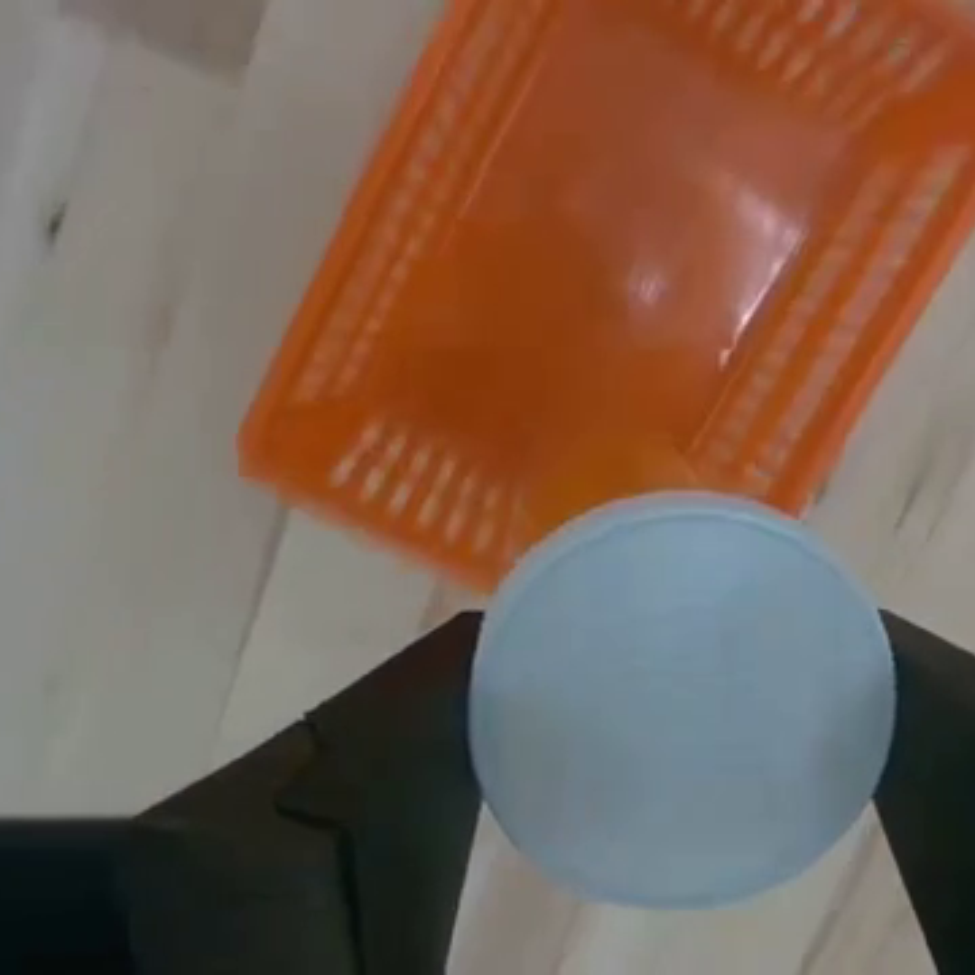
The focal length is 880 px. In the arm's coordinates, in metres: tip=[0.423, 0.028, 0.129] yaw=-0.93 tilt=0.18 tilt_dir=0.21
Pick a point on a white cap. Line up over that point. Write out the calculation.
White cap: pixel (683, 700)
Where the gripper would land: (671, 641)
Gap right in the image ≈ -0.003 m
Gap up in the image ≈ 0.001 m
Image right, in the arm's axes = (cos(yaw), sin(yaw)) = (cos(-0.93), sin(-0.93)) = (0.598, -0.802)
Image up, in the arm's axes = (-sin(yaw), cos(yaw)) = (0.802, 0.598)
Move = gap right * image right + gap up * image up = -0.003 * (0.598, -0.802) + 0.001 * (0.802, 0.598) = (-0.001, 0.003) m
Target = tip + move = (0.423, 0.028) + (-0.001, 0.003) = (0.422, 0.031) m
Length of the move = sqrt((-0.001)^2 + 0.003^2) = 0.003 m
Lined up already (within 0.02 m)? 0.003 < 0.02, so yes
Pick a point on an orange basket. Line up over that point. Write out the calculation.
Orange basket: pixel (678, 185)
Where the gripper would land: (671, 641)
Gap right in the image ≈ 0.024 m
Gap up in the image ≈ 0.073 m
Image right, in the arm's axes = (cos(yaw), sin(yaw)) = (cos(-0.93), sin(-0.93)) = (0.598, -0.802)
Image up, in the arm's axes = (-sin(yaw), cos(yaw)) = (0.802, 0.598)
Move = gap right * image right + gap up * image up = 0.024 * (0.598, -0.802) + 0.073 * (0.802, 0.598) = (0.073, 0.024) m
Target = tip + move = (0.423, 0.028) + (0.073, 0.024) = (0.496, 0.052) m
Length of the move = sqrt(0.073^2 + 0.024^2) = 0.077 m
Lined up already (within 0.02 m)? 0.077 >= 0.02, so no
